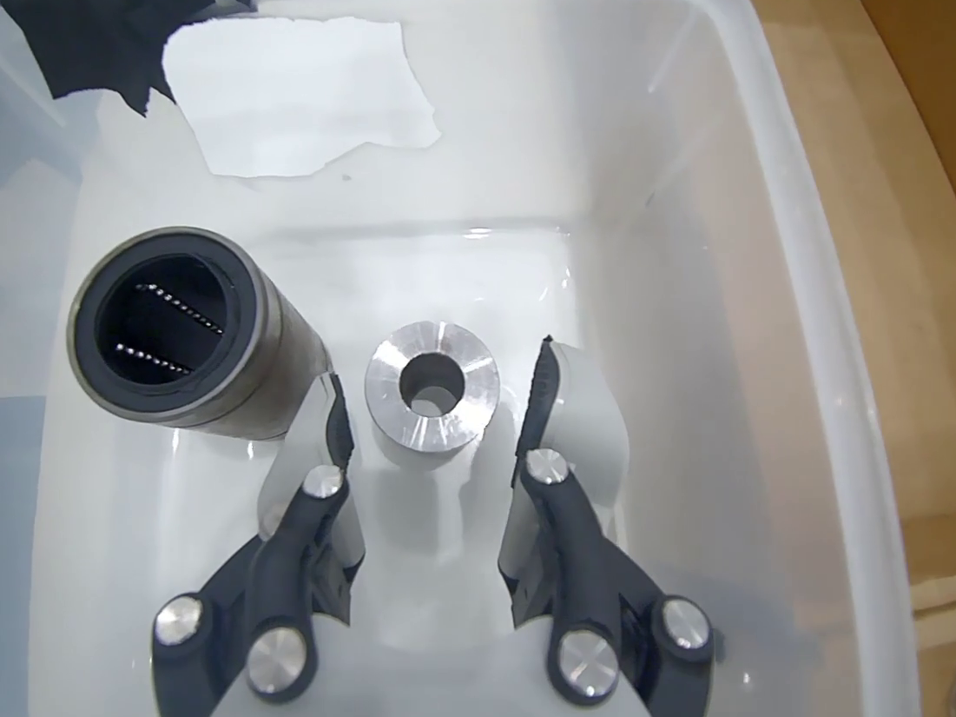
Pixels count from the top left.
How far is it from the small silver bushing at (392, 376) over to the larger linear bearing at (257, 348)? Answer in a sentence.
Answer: Between the small silver bushing and the larger linear bearing, the distance is 3.6 cm.
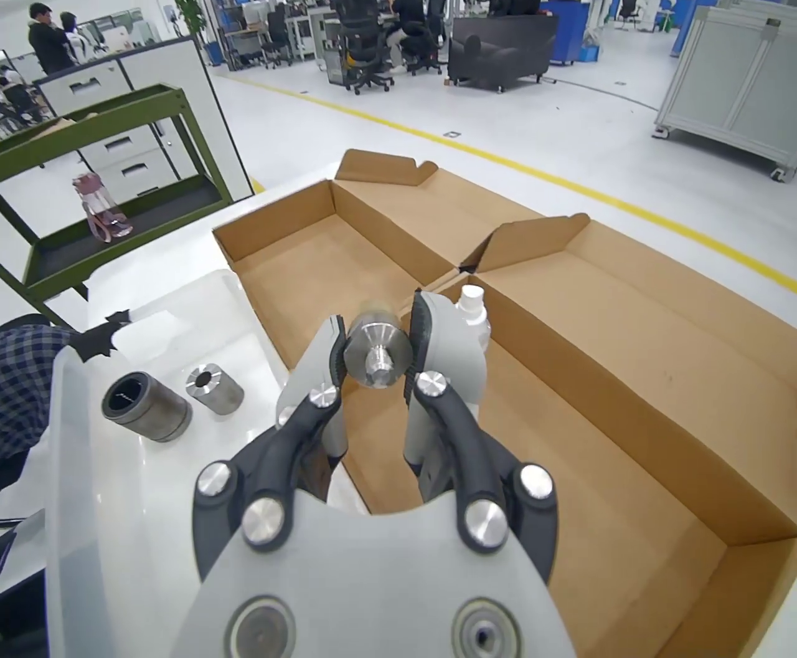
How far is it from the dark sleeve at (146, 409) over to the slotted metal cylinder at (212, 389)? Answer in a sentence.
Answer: Between the dark sleeve and the slotted metal cylinder, the distance is 6.1 cm.
